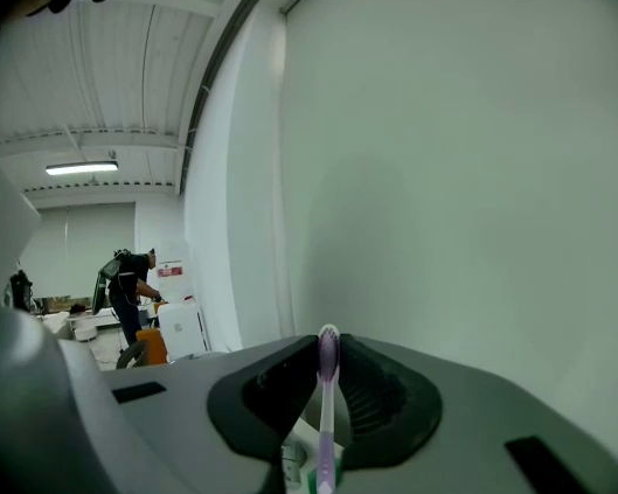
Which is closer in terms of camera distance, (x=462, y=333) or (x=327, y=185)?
(x=462, y=333)

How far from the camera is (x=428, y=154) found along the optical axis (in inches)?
8.43

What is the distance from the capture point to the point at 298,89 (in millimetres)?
454

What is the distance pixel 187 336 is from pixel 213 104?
1595 mm

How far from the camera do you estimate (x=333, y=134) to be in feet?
1.170

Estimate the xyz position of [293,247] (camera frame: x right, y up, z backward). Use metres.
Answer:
(-0.042, 0.000, -0.485)

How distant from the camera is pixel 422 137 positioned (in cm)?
21.7

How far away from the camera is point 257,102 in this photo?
480 millimetres

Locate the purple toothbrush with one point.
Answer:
[325,416]

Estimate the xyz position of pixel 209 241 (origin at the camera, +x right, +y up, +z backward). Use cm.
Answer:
(-38.4, 2.2, -64.5)

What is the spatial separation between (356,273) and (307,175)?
0.887 feet

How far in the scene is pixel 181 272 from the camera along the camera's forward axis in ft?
3.664

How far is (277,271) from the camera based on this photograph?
1.642ft

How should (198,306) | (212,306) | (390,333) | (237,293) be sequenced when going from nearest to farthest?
(390,333), (237,293), (212,306), (198,306)

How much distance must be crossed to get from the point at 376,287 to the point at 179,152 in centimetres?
298.4

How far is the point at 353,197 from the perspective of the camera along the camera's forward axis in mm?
327

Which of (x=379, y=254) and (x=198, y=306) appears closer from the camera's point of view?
(x=379, y=254)

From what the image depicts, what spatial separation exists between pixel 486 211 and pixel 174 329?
5.131ft
